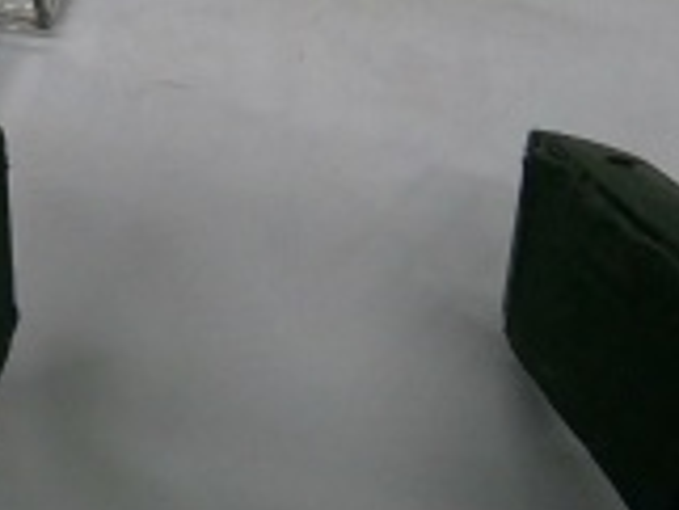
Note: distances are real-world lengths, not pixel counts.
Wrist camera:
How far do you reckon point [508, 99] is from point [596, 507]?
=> around 5.7 cm
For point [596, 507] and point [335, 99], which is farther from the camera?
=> point [335, 99]
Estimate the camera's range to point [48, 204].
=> around 12.1 cm
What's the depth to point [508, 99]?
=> around 13.6 cm
